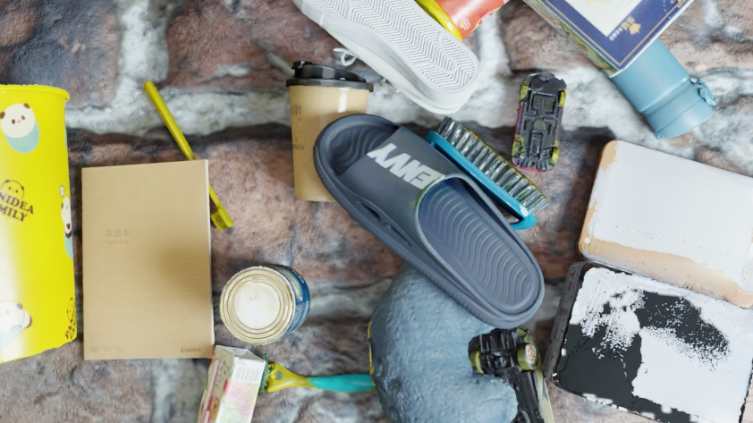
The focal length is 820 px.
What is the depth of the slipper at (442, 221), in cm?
77.8
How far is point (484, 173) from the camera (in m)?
0.823
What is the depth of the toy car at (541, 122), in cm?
86.4
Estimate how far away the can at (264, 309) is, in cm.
82.9
